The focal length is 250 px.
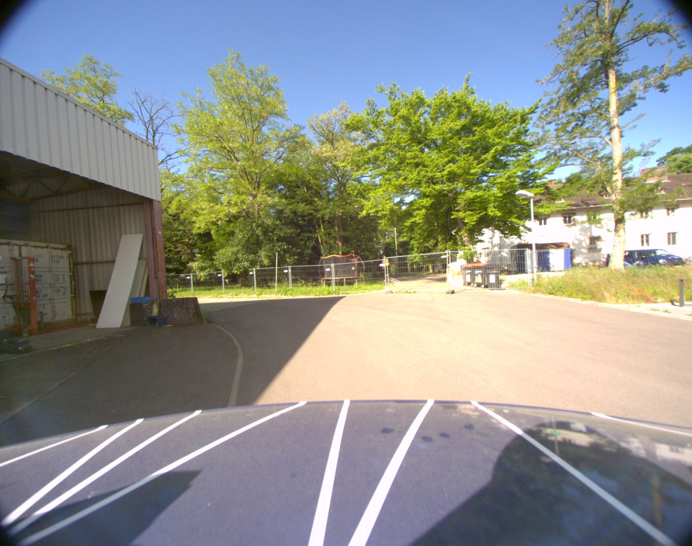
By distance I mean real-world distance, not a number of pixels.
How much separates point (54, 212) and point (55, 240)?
92 cm

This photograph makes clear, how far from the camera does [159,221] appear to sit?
8.07 metres

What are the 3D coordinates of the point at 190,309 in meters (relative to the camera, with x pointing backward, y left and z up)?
(-7.72, 4.81, -1.14)

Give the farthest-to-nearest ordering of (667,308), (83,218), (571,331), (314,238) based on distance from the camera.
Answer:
(314,238) → (83,218) → (667,308) → (571,331)

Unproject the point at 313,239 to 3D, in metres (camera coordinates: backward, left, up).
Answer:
(-37.56, 4.83, 5.04)

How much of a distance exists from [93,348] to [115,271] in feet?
10.1

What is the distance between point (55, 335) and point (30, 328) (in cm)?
59

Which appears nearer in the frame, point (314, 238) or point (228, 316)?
point (228, 316)

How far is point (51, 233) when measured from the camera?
844cm

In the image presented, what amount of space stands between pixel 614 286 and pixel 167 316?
50.6ft

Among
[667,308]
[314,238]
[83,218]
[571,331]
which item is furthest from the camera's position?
[314,238]

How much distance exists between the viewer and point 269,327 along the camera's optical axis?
767 centimetres

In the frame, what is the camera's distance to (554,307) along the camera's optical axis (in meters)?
8.77

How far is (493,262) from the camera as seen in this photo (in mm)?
31976

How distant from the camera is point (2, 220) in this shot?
7.72m

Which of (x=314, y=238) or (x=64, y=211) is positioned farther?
(x=314, y=238)

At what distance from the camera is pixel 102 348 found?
18.8 feet

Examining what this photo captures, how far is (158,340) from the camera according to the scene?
21.1 ft

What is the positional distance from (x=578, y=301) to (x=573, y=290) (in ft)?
2.54

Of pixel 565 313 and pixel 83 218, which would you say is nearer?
pixel 565 313

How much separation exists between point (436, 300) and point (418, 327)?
5.61 m

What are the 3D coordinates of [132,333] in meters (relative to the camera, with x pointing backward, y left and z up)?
(-7.11, 6.10, -1.72)

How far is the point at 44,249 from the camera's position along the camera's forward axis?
7.48 m
